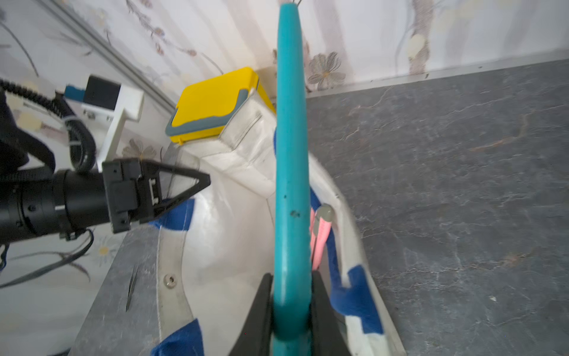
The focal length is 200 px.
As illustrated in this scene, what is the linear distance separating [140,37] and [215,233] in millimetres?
604

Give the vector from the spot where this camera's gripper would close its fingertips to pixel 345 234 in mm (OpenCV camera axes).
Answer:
(45, -5, 65)

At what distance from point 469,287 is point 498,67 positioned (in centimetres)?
40.6

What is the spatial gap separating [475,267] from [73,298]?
3.066 ft

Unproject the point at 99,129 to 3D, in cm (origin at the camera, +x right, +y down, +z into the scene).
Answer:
(-20.3, -4.4, 21.5)

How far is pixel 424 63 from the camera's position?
465 mm

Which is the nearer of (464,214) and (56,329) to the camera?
(464,214)

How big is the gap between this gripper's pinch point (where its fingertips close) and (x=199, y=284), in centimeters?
18.9

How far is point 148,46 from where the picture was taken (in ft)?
1.91

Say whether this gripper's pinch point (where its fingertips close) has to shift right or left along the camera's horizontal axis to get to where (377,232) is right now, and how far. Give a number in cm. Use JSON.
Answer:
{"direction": "right", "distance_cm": 15.7}

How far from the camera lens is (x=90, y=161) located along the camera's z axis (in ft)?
0.66

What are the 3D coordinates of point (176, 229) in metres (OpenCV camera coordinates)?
(-0.139, 0.065, 0.249)

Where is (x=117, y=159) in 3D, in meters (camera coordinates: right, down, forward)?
(-0.168, -0.012, 0.197)

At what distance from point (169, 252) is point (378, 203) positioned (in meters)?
0.34

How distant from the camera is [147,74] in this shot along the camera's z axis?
26.34 inches

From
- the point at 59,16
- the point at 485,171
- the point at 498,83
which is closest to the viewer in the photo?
the point at 485,171

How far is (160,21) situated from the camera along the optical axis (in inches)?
20.12

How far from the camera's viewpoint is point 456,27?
1.306 ft

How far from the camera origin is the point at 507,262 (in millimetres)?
277

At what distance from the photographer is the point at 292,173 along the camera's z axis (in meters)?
0.07

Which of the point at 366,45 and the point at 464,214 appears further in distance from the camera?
the point at 366,45

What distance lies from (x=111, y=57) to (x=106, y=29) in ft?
0.24

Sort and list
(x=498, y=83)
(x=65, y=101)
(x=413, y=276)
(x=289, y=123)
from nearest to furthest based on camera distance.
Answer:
(x=289, y=123) → (x=65, y=101) → (x=413, y=276) → (x=498, y=83)

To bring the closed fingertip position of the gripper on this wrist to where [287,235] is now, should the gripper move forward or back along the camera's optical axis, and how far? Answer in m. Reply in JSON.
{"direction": "back", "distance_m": 0.029}

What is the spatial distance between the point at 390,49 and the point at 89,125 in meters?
0.55

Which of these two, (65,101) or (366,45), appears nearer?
(65,101)

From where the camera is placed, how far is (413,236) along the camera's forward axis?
0.33 metres
